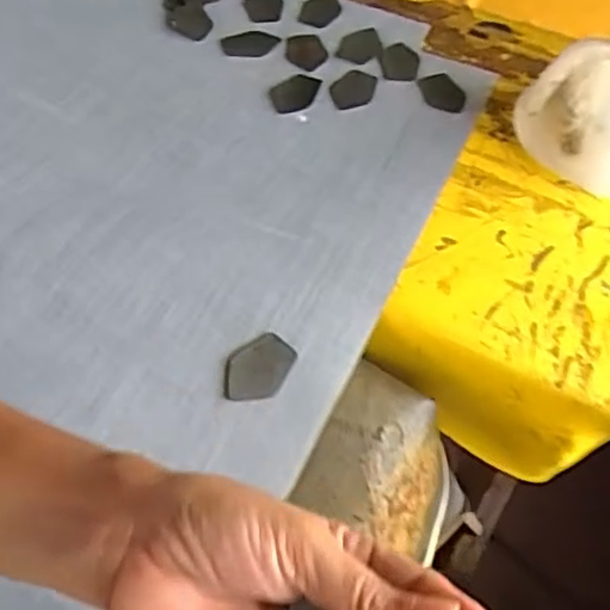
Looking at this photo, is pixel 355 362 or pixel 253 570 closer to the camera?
pixel 253 570

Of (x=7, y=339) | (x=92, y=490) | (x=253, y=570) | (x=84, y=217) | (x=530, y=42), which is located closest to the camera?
(x=253, y=570)

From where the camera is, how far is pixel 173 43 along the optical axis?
0.752 meters

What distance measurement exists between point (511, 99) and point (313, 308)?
0.313m

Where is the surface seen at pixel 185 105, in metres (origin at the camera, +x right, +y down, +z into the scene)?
(-0.111, -0.187, 0.690)

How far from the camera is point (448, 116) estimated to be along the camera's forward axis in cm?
68.1

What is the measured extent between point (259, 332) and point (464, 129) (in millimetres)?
286

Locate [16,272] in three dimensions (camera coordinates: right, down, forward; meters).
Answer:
(-0.212, -0.024, 0.556)

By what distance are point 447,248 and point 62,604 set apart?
0.366m

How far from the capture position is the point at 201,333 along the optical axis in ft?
1.784

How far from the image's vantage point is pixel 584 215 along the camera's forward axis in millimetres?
621

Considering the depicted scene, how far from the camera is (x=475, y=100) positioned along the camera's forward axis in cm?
69.2

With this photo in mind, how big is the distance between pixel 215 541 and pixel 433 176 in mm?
448

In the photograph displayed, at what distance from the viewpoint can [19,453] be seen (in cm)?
31.2

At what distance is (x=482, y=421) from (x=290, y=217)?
22.5cm

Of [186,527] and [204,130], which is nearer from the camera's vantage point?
[186,527]

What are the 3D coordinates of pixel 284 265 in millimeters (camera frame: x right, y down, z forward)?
(-16, -31, 582)

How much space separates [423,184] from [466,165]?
0.051 meters

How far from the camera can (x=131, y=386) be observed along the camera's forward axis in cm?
53.5

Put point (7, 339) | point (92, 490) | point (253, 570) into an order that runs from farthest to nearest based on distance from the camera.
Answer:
point (7, 339) > point (92, 490) > point (253, 570)

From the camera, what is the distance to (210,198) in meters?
0.611

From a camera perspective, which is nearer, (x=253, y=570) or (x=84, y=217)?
(x=253, y=570)

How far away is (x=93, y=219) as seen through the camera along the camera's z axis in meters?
0.593
